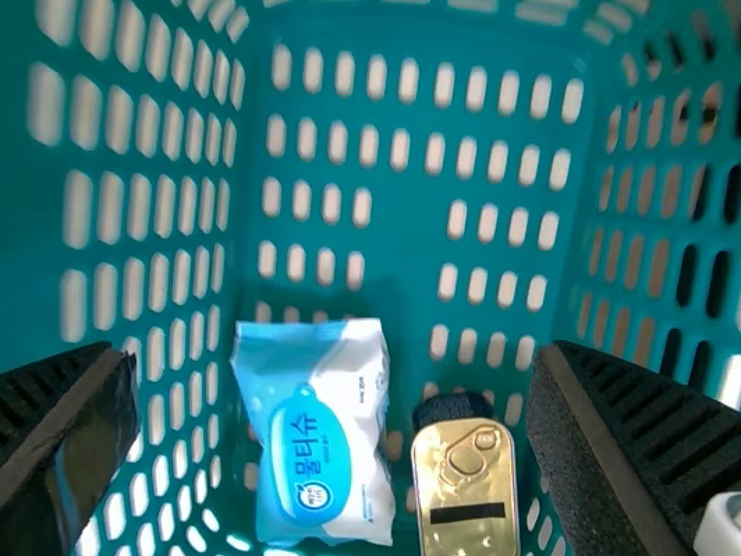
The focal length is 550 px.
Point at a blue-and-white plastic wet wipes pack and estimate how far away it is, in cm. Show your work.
Position in the image: (316, 519)
Edges: (309, 325), (317, 538)
Apparent span = sqrt((317 - 309)^2 + (538 - 325)^2) = 213 px
Real span ≈ 12.2 cm
Depth = focal length * real span / apparent span = 550 * 12.2 / 213 = 31.5 cm
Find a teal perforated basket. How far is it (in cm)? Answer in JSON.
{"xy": [401, 282], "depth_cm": 32.8}
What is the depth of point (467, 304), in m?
0.329
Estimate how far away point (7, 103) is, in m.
0.150
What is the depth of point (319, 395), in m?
0.288
